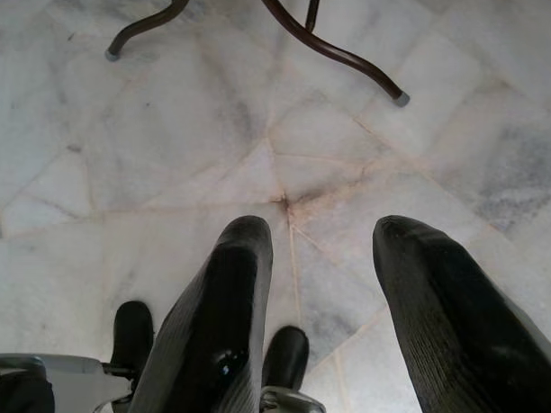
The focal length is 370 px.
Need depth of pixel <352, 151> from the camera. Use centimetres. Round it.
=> 71 centimetres
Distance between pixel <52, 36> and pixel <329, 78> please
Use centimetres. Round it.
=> 67 centimetres
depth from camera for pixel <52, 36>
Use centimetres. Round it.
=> 86 centimetres
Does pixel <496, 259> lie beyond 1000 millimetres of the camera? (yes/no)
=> no
